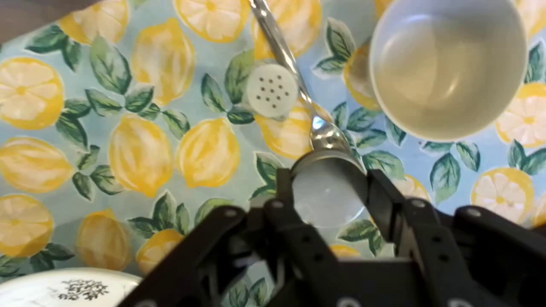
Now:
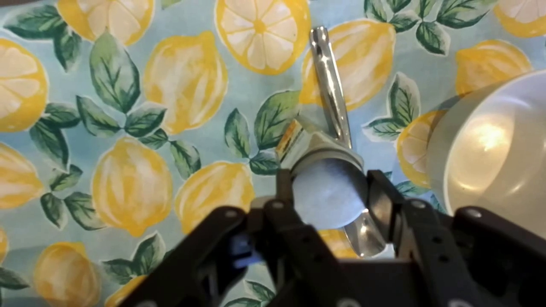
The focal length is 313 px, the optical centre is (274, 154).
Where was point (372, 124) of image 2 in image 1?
[319, 65]
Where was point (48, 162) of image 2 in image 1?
[73, 147]
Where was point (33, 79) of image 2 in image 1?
[52, 84]
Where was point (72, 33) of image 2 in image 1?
[74, 42]
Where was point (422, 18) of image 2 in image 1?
out of view
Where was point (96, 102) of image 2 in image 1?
[100, 90]
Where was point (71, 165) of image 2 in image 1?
[91, 145]
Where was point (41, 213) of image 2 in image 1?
[74, 191]
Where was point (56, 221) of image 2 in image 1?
[87, 195]
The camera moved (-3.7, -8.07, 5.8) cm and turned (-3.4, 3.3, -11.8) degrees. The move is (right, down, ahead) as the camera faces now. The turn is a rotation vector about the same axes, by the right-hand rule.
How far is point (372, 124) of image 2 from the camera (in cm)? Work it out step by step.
In image 1: (319, 65)
Lens distortion: small
Corrected for the turn = (319, 65) rotated by (3.4, -3.3, 11.8) degrees = (321, 55)
Disparity in y = 55 - 124 = -69 px
Pixels from centre = 55 - 154 = -99 px
Depth = (focal length * move down - pixels from centre * move ahead) / disparity = (313 * (-8.07) - (-99) * 5.8) / (-69) = (-2525.91 - (-574.2)) / (-69) = -1951.71 / (-69) = 28.3 cm
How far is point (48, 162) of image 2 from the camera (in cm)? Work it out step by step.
In image 1: (73, 147)
Lens distortion: small
Corrected for the turn = (73, 147) rotated by (3.4, -3.3, 11.8) degrees = (53, 83)
Disparity in y = 83 - 162 = -79 px
Pixels from centre = 83 - 154 = -71 px
Depth = (focal length * move down - pixels from centre * move ahead) / disparity = (313 * (-8.07) - (-71) * 5.8) / (-79) = (-2525.91 - (-411.8)) / (-79) = -2114.11 / (-79) = 26.8 cm
